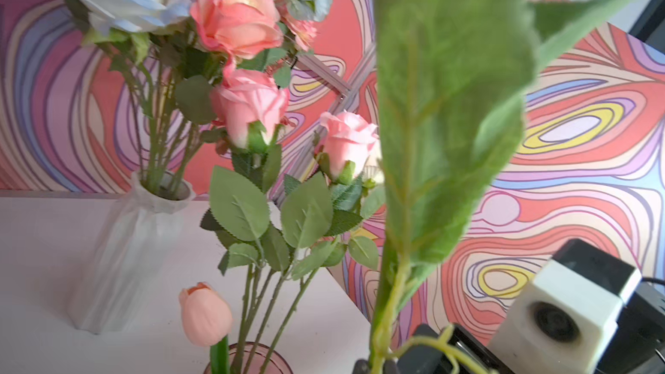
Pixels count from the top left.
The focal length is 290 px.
[request] A crop window starts centred on the image; to bring it closer to the vase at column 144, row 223, should it slide left or right?
[reply] left
[request] With view-space z negative in front of the camera, would the pink flower at column 204, row 309 or the vase have a z of greater magnitude? Answer the pink flower at column 204, row 309 or the vase.
[reply] the vase
